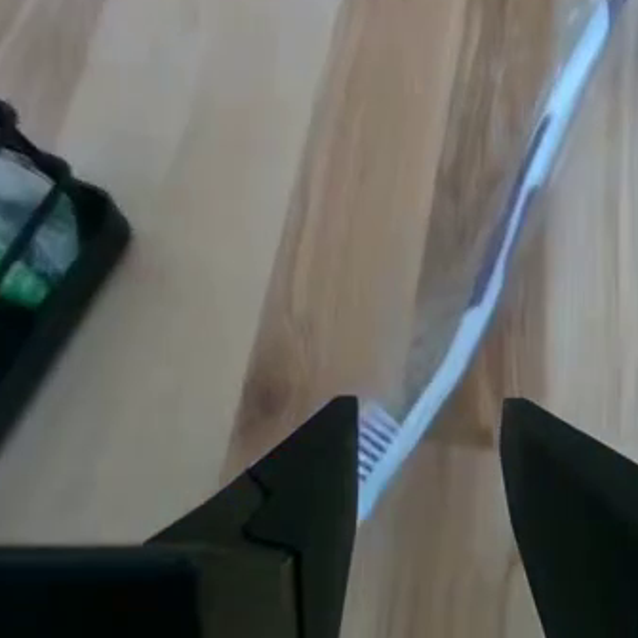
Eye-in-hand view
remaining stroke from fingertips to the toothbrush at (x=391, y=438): 4.1 cm.
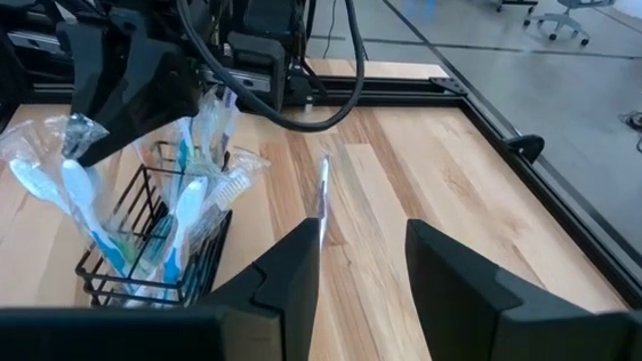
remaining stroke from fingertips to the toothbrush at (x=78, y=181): 9.4 cm.
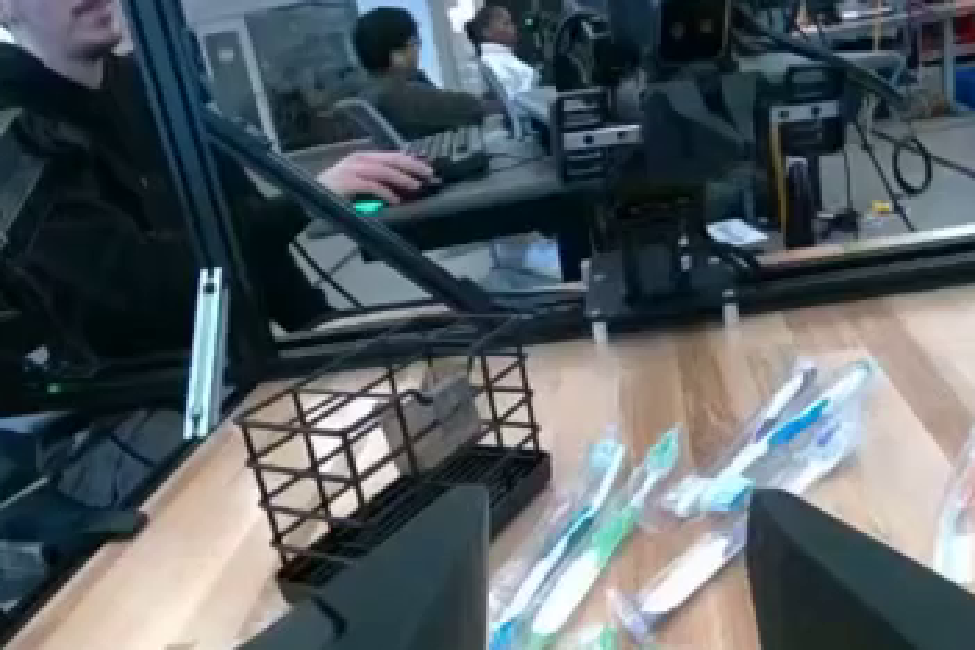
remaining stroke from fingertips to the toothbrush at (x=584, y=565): 27.3 cm.
